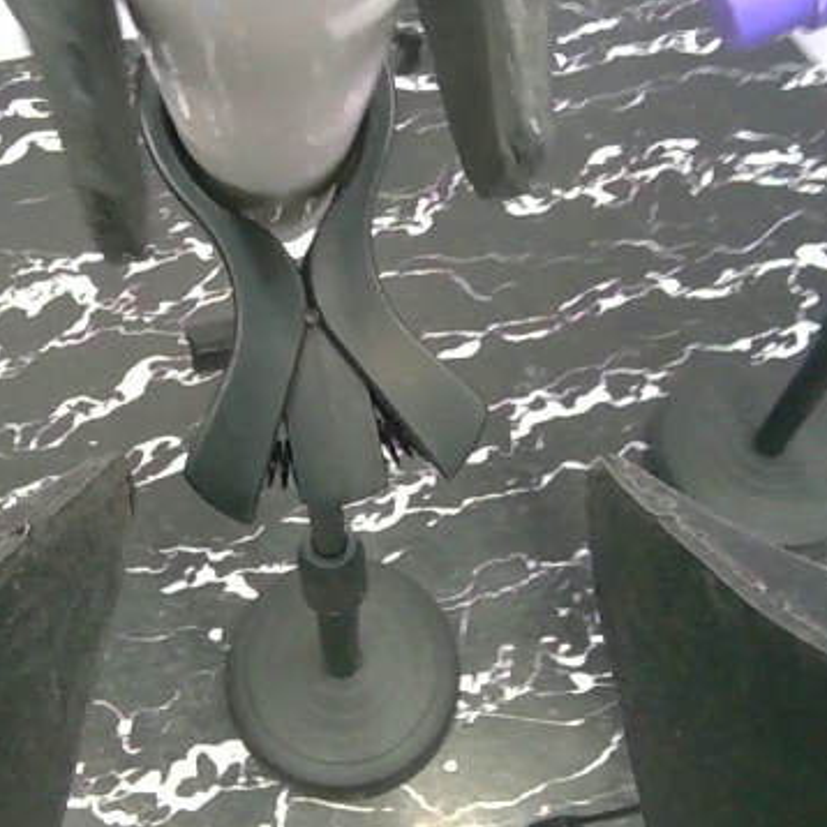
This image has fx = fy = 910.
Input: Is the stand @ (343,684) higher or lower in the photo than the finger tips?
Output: lower
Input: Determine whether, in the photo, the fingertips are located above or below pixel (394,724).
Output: above
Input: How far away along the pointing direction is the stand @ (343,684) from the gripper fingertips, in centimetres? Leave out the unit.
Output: 7.8
